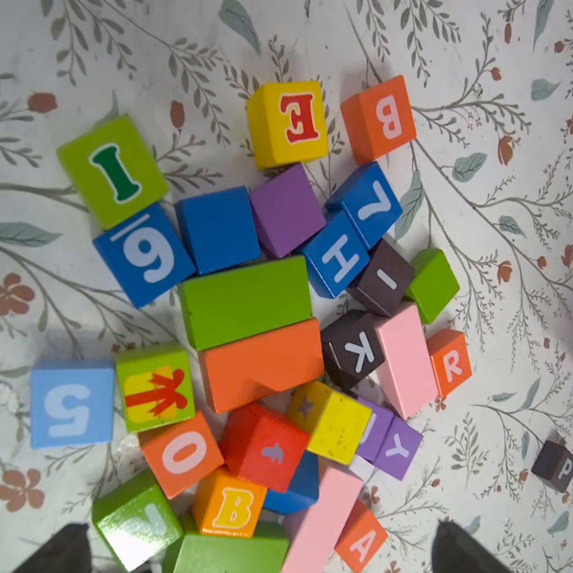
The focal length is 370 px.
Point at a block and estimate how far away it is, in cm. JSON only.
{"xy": [361, 544], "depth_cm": 22.2}
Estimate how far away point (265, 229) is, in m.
0.169
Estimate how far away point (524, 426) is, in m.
0.299
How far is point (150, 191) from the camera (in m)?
0.142
